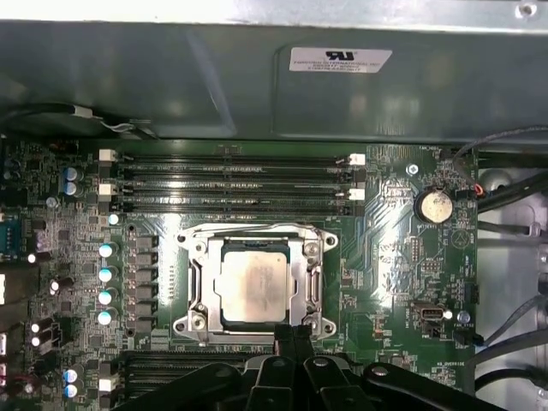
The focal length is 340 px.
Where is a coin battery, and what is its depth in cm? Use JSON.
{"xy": [434, 206], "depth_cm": 21.1}
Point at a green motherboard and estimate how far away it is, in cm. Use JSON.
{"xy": [385, 258], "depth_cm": 21.7}
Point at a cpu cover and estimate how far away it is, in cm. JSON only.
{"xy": [312, 283], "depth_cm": 20.9}
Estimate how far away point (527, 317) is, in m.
0.232
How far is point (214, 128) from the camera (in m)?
0.200
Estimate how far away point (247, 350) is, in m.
0.213
